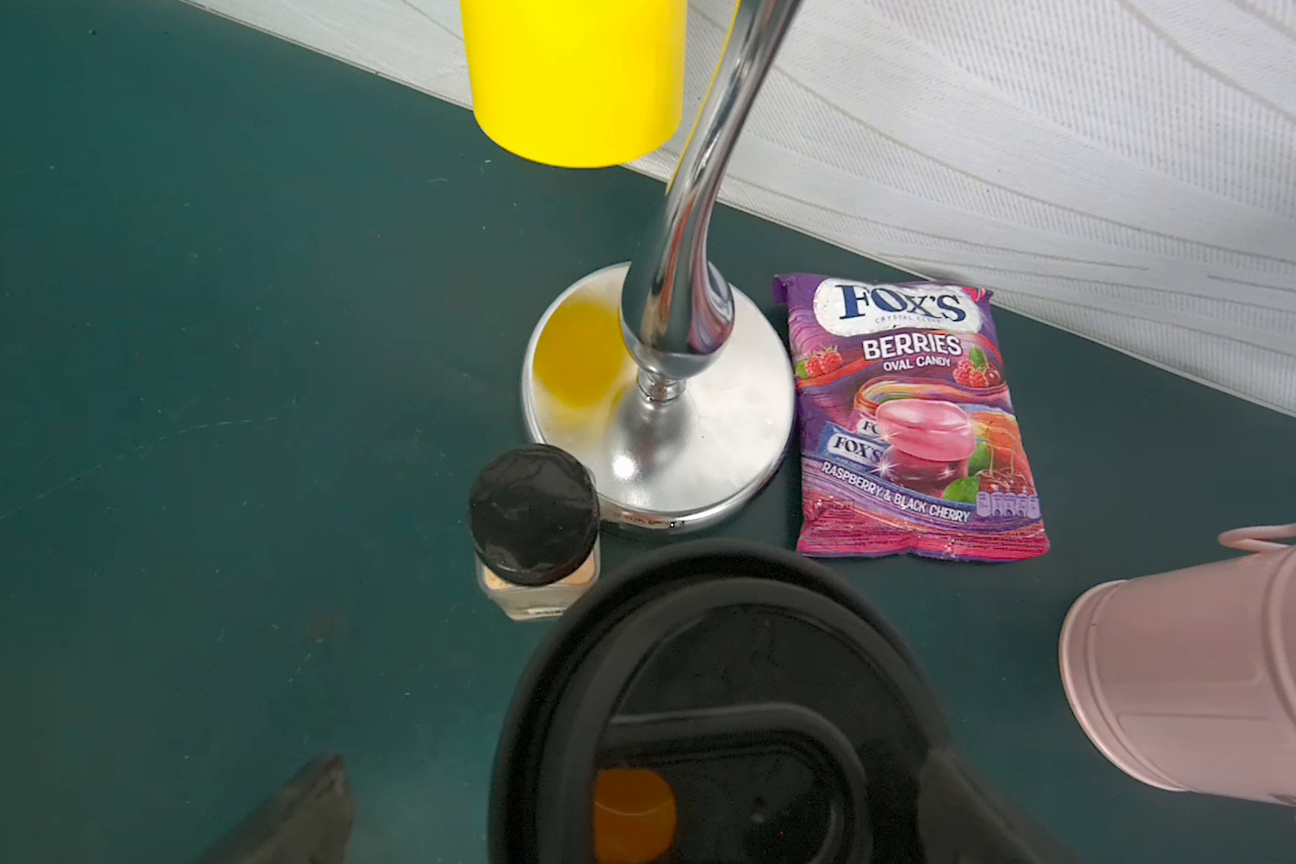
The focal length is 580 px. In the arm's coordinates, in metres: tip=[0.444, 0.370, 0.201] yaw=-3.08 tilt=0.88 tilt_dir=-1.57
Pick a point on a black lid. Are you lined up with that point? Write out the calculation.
Black lid: pixel (533, 501)
Going straight down, the gripper lands at: (596, 756)
Gap right in the picture ≈ -0.026 m
Gap up in the picture ≈ 0.074 m
Picture right, in the arm's axes = (cos(yaw), sin(yaw)) = (cos(-3.08), sin(-3.08)) = (-0.998, -0.062)
Picture up, in the arm's axes = (-sin(yaw), cos(yaw)) = (0.062, -0.998)
Move = gap right * picture right + gap up * picture up = -0.026 * (-0.998, -0.062) + 0.074 * (0.062, -0.998) = (0.031, -0.072) m
Goal = tip + move = (0.444, 0.370) + (0.031, -0.072) = (0.475, 0.298) m
Distance to move = sqrt(0.031^2 + (-0.072)^2) = 0.078 m
Lined up (within 0.02 m)? 0.078 >= 0.02, so no
